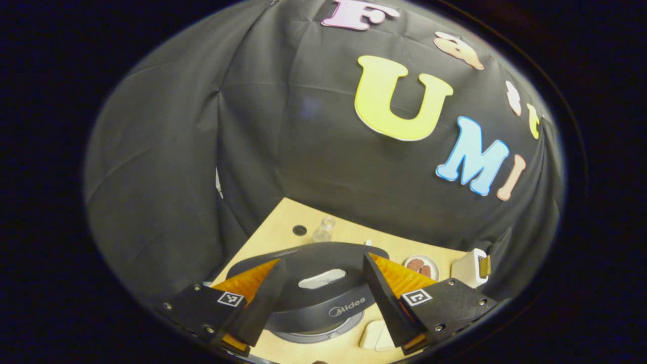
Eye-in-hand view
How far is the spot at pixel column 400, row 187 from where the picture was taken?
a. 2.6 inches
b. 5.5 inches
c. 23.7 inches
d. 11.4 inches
c.
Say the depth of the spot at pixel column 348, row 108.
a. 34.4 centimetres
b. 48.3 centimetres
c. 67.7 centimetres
b.
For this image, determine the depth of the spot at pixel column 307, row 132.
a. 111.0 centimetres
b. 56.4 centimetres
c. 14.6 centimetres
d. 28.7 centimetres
b.
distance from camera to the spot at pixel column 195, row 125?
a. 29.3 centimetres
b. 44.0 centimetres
b.
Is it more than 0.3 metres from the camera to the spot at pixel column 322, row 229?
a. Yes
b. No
a.
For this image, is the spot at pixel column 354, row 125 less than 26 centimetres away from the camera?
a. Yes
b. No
b.
